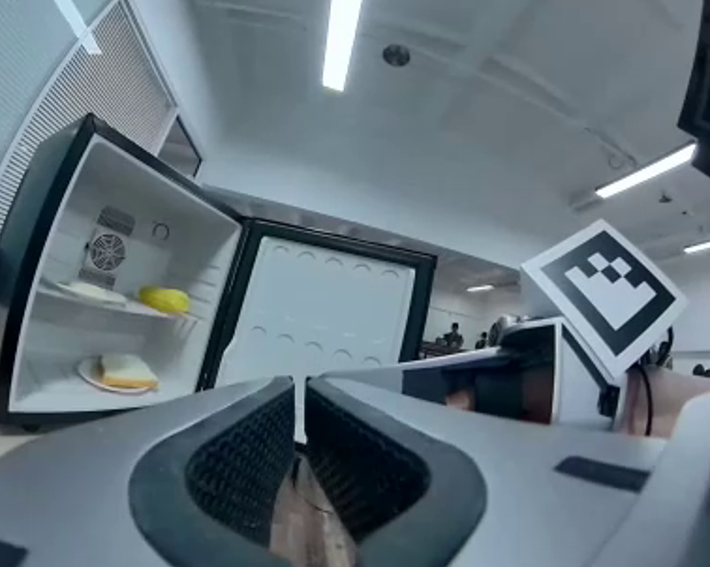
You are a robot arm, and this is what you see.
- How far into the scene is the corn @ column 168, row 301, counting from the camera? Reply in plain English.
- The corn @ column 168, row 301 has a depth from the camera of 0.49 meters.
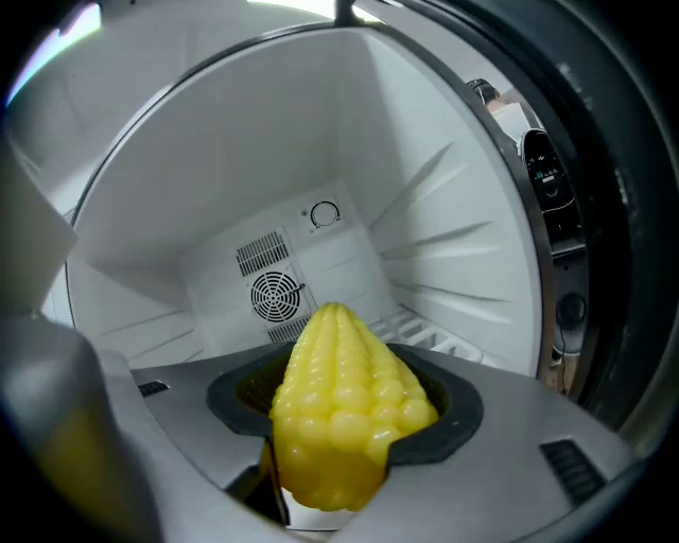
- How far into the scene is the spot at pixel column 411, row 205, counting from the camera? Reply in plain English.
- The spot at pixel column 411, row 205 has a depth from the camera of 0.11 meters.
